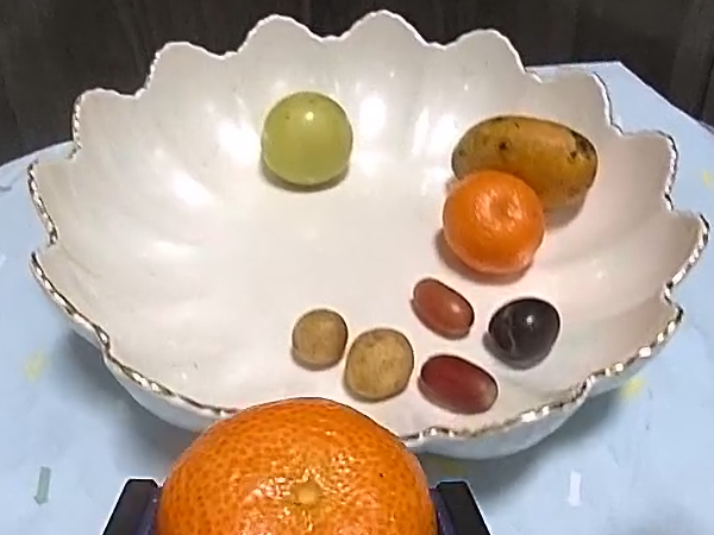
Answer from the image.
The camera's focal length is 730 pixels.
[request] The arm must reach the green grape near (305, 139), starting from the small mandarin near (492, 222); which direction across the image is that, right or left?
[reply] left
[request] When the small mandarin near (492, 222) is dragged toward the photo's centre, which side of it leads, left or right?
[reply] left
